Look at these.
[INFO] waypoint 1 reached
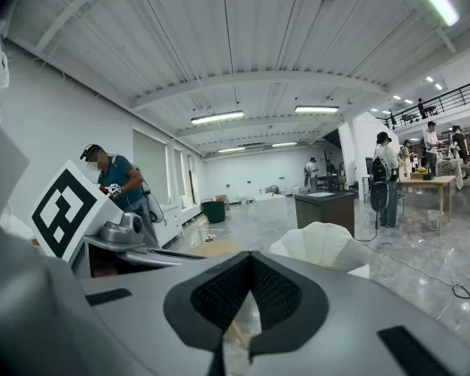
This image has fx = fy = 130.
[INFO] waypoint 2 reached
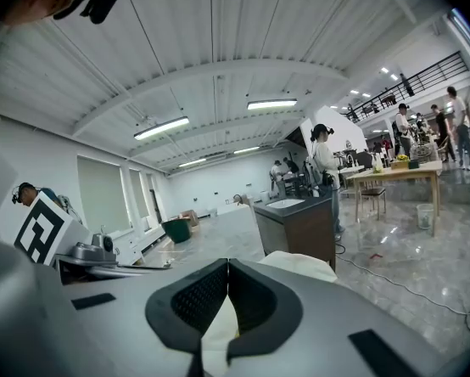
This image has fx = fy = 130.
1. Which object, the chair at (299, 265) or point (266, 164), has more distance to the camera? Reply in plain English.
Point (266, 164) is the more distant one.
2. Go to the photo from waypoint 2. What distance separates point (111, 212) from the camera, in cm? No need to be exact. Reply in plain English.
Somewhere near 230 centimeters.
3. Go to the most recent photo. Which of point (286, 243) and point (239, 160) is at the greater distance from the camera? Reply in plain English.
Point (239, 160).
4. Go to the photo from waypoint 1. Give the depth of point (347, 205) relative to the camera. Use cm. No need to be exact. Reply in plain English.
124 centimeters, roughly.
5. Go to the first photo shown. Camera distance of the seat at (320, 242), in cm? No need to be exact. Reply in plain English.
It's about 105 centimeters away.
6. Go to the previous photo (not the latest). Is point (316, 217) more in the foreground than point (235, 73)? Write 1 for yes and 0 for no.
1
